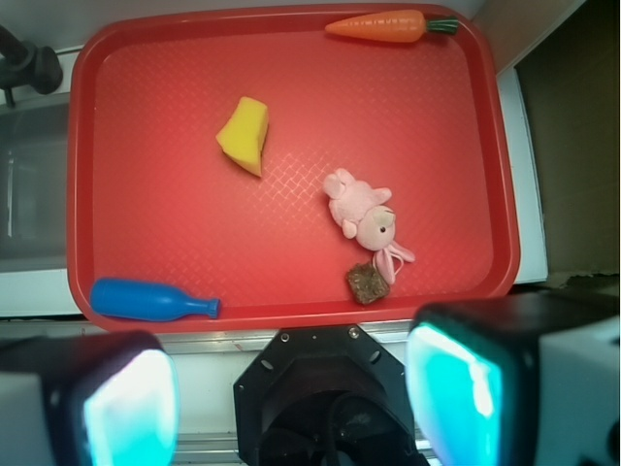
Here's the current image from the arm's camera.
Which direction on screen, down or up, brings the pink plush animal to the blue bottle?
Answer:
Down
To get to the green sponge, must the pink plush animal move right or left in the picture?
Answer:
Left
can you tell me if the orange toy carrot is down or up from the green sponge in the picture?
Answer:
Up
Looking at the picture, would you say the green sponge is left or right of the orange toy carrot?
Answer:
Left
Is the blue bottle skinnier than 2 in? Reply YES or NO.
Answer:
YES
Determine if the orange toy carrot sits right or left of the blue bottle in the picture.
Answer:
Right
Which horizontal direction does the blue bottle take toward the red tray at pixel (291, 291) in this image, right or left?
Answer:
Right
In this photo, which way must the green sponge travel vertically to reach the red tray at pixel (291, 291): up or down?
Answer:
Down
